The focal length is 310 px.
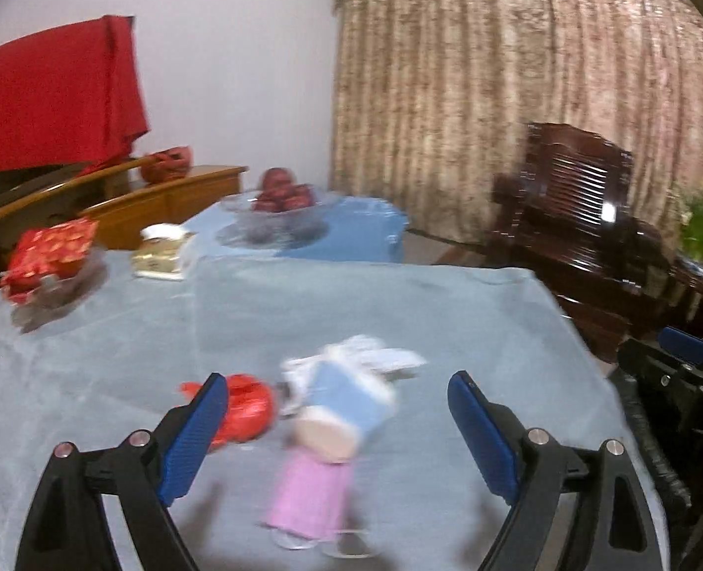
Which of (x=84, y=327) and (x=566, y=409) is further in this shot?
(x=84, y=327)

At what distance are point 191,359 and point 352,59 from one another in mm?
2554

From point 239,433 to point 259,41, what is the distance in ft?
7.063

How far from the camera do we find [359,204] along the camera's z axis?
928mm

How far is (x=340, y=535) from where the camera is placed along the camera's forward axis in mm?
156

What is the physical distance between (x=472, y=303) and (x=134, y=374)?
0.455 meters

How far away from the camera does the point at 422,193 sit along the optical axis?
2.142 m

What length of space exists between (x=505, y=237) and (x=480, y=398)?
1275mm

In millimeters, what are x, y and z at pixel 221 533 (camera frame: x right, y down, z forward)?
(-90, 176, 146)

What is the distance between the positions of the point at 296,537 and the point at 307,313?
28.1 centimetres

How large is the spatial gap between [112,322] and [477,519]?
19.54 inches

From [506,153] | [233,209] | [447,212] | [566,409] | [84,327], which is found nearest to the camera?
[566,409]

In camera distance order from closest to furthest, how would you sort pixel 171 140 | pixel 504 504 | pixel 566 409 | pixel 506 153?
pixel 504 504, pixel 566 409, pixel 171 140, pixel 506 153

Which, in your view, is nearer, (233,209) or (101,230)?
(233,209)

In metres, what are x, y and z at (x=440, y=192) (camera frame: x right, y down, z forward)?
(0.650, -0.671, 2.070)

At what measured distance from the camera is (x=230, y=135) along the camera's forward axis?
158.4 centimetres

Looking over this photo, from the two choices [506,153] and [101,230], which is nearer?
[101,230]

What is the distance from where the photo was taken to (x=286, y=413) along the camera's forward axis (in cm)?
25.4

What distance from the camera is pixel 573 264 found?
1018 mm

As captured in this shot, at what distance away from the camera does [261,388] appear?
0.243 metres

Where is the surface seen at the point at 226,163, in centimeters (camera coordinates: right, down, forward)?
(-75.7, -75.2, 163.6)

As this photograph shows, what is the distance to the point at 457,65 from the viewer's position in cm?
160.3

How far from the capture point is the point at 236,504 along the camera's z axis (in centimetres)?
17.0
